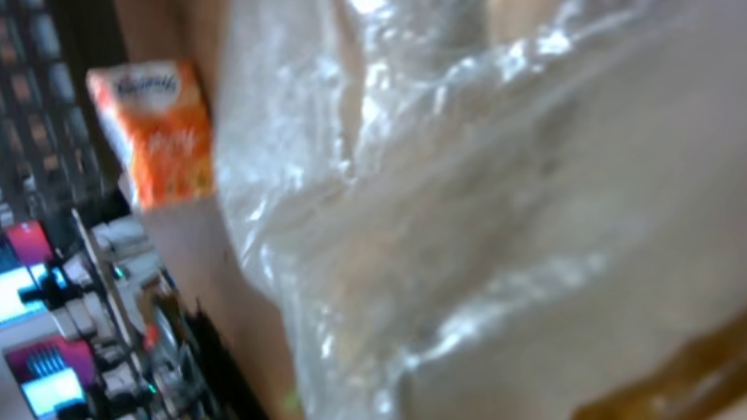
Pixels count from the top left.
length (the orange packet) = 74 mm.
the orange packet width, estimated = 52 mm.
